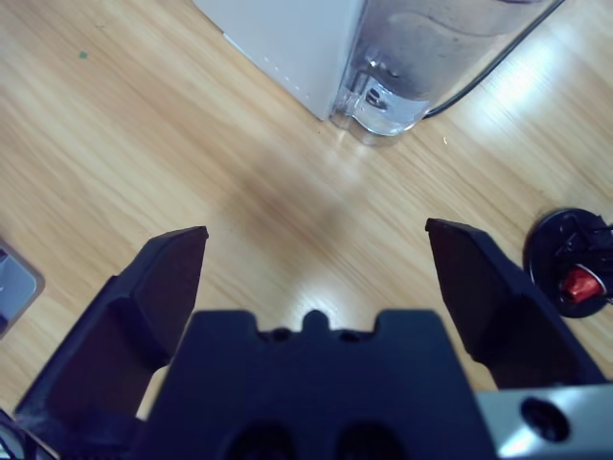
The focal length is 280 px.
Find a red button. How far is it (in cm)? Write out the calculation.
Pixel: (573, 277)
Endpoints: (575, 266), (586, 299)
Size in pixels = sqrt((586 - 575)^2 + (299 - 266)^2) = 35 px
Physical size ≈ 3.0 cm
Depth = focal length * physical size / size in pixels = 280 * 3.0 / 35 = 24.0 cm
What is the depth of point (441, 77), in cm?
16.8
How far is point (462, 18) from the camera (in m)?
0.125
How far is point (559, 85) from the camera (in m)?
0.299
